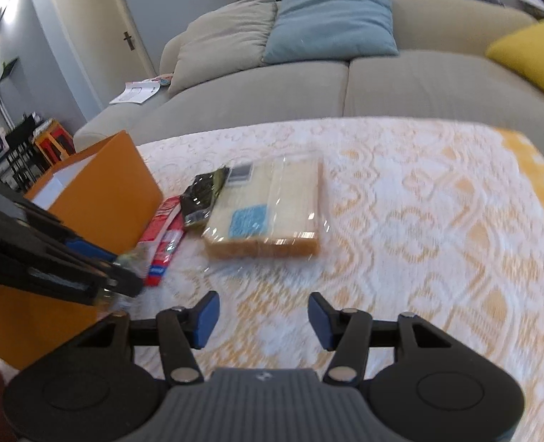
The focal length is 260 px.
Which one is farther, camera-wise: the surface at column 469, row 260 or the orange box at pixel column 101, row 200?
(A) the surface at column 469, row 260
(B) the orange box at pixel column 101, row 200
(B)
Check which of the surface at column 327, row 394 and the grey sofa at pixel column 340, row 82 is farther from the camera.
(A) the grey sofa at pixel column 340, row 82
(B) the surface at column 327, row 394
(A)
Range to the surface at column 344, row 207?
(A) 10 inches
(B) 40 inches
(C) 20 inches
(A)
Let me know the depth of the surface at column 332, row 299.
(A) 7 inches
(B) 5 inches
(C) 11 inches
(A)
camera-to-surface at column 393, row 218 minus camera-to-surface at column 385, row 291?
(A) 2 inches
(B) 1 inch
(C) 3 inches
(A)
How far away does the surface at column 178, row 110 sit from the point where this was shot?
(A) 46 inches
(B) 27 inches
(B)
Length of the straight line joining the grey sofa at pixel column 340, row 82 and the surface at column 327, row 394?
(A) 26 inches
(B) 45 inches
(A)
